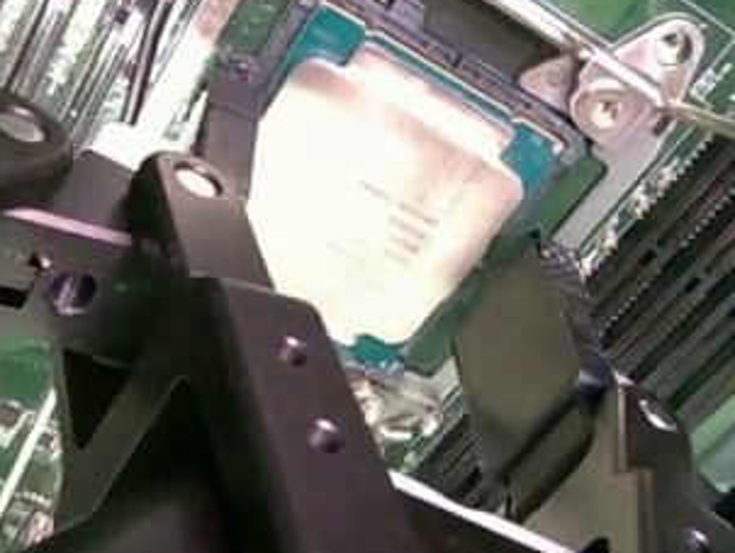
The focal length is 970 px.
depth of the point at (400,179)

15 cm.

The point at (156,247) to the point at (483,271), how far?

8 cm.

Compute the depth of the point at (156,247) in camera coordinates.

10 cm.

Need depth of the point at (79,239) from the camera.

10 cm.

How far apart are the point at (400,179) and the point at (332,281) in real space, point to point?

2 cm.

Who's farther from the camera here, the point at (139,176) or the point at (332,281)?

The point at (332,281).

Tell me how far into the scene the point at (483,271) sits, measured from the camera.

17 cm.

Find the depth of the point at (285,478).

7 cm.

